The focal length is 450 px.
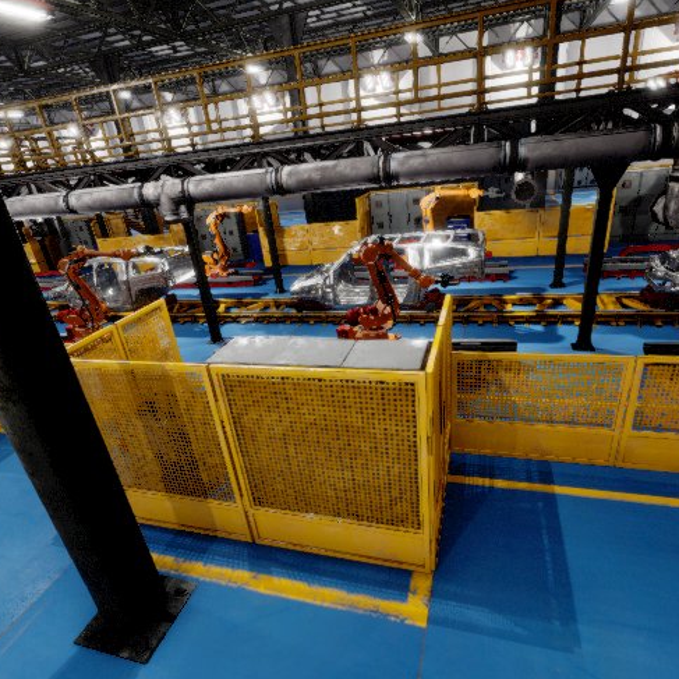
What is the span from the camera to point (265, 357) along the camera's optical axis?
424cm

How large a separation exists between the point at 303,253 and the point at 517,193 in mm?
8506

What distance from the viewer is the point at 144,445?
191 inches

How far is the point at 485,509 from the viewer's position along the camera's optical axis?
5.04 m

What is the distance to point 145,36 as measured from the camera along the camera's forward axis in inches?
803

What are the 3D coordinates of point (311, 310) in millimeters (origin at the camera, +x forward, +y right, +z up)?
(11506, -720, 706)

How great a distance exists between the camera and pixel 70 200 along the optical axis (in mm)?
9849

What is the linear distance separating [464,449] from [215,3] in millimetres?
18986

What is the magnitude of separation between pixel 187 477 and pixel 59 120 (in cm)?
4241

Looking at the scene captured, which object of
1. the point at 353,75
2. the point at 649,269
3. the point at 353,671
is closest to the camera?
the point at 353,671

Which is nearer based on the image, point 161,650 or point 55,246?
point 161,650

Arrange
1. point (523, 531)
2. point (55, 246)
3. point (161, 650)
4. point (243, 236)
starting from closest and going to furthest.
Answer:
point (161, 650) → point (523, 531) → point (243, 236) → point (55, 246)

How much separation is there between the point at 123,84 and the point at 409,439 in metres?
9.18

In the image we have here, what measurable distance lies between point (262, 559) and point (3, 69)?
22.5m

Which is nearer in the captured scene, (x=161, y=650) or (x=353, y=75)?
(x=161, y=650)

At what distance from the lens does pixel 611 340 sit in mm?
8669

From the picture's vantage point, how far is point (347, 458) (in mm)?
4079

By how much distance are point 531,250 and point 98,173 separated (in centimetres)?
1274

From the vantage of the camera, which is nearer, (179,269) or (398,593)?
(398,593)

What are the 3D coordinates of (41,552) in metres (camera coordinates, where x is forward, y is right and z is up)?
(5.13, -3.56, -2.56)

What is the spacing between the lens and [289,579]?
4436 millimetres

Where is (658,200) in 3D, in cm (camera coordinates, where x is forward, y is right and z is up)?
(738, 513, 221)

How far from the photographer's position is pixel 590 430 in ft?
17.6
